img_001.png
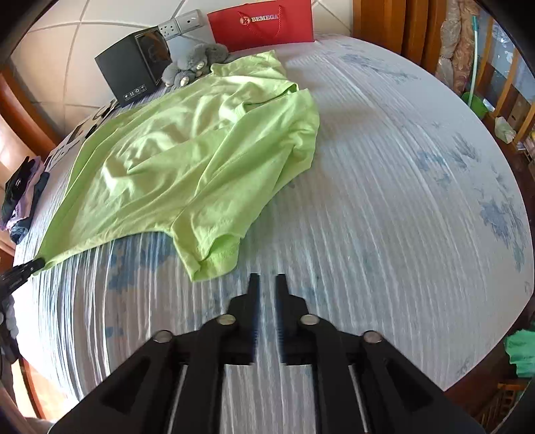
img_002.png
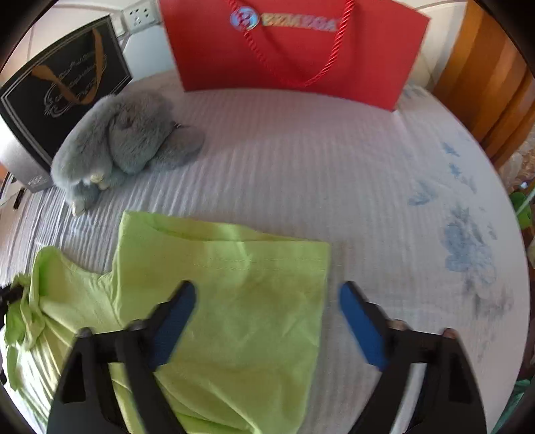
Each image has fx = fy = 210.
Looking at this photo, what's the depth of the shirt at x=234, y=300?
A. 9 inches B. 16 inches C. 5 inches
C
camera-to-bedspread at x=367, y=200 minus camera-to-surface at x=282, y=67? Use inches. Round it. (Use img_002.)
-1 inch
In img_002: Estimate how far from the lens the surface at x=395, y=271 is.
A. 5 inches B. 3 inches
A
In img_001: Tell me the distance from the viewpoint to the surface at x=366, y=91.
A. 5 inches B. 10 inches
B
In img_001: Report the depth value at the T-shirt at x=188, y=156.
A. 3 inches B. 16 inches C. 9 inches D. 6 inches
C
